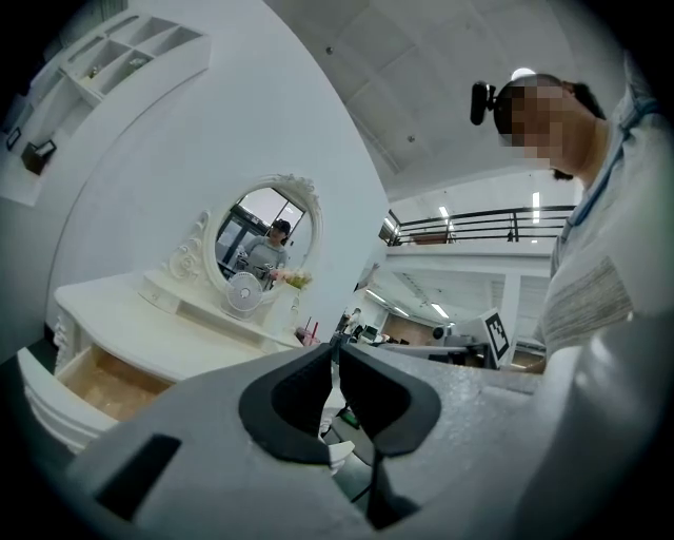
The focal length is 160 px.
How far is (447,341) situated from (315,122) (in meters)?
1.211

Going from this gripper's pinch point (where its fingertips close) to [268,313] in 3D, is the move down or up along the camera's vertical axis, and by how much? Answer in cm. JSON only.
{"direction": "down", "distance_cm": 16.3}

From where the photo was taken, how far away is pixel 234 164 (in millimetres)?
605

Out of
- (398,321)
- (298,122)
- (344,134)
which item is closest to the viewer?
(298,122)

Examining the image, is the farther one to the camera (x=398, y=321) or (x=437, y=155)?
(x=398, y=321)

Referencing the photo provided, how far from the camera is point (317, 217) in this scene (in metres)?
0.849

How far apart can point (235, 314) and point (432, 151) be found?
17.090 ft

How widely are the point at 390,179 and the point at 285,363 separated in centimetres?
577.6

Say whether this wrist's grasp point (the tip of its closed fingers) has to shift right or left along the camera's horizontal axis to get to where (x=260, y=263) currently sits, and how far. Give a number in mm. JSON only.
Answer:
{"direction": "left", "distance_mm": 378}

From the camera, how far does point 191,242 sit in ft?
1.742

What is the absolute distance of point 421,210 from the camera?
4792 mm

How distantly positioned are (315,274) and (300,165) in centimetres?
61.3

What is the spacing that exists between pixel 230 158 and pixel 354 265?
3.087 feet

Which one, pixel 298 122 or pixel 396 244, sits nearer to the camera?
pixel 298 122

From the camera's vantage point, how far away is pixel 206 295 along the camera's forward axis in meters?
0.576

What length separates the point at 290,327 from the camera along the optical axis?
80.4 cm

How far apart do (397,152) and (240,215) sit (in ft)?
16.370

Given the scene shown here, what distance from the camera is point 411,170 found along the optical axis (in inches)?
162.68

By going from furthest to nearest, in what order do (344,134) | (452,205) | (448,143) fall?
(452,205), (448,143), (344,134)

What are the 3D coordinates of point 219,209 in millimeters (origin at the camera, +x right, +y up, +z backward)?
(-515, 254, -589)

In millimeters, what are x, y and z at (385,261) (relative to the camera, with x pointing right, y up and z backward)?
(1127, 134, -3523)

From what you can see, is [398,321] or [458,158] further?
[398,321]

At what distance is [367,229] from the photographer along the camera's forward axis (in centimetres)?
112.1

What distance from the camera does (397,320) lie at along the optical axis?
17.722 ft

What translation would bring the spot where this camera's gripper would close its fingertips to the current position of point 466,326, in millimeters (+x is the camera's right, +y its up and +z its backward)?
(158, -23, -54)

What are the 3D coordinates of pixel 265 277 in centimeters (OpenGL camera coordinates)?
(-33.6, -5.3, -72.3)

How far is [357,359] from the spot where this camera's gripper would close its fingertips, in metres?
0.030
